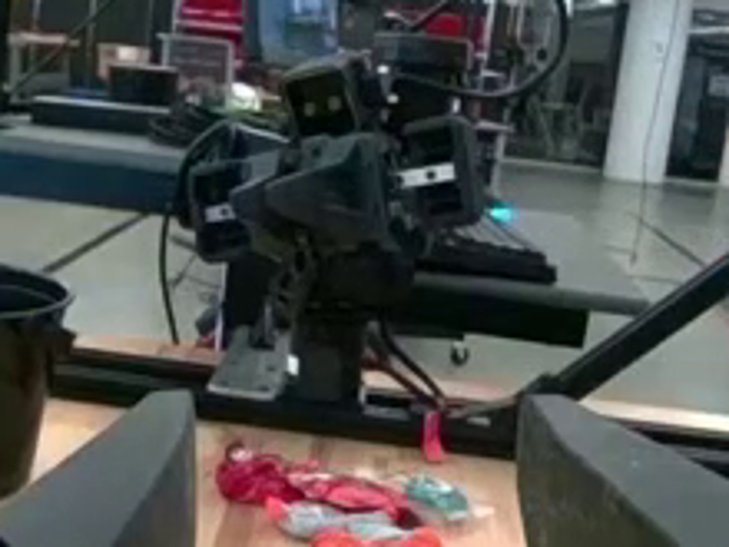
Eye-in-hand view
### Depth of the surface at (651,316) from the viewer?
(A) 209.6 inches (B) 58.5 inches (C) 110.7 inches (D) 30.9 inches
D

### please estimate depth for the surface at (54,512)
(A) 1.7 inches (B) 3.0 inches
B

### depth of the surface at (111,107)
(A) 51.0 inches (B) 110.3 inches (C) 23.6 inches (D) 238.4 inches
A

### Not the pixel distance, the real one: how far is the surface at (372,48) from the surface at (54,512)?
(A) 25.2 inches (B) 35.4 inches
A

### how far past the surface at (372,48) is the surface at (578,319), depth-wise
(A) 16.3 inches (B) 8.5 inches (C) 4.4 inches
A

### Estimate the distance that separates the surface at (111,107) and the surface at (578,319).
(A) 6.0 inches (B) 24.1 inches (C) 12.0 inches (D) 48.1 inches
B

### As seen in the photo, which lies farther from the camera: the surface at (588,124) or the surface at (488,306)?
(A) the surface at (488,306) (B) the surface at (588,124)
B

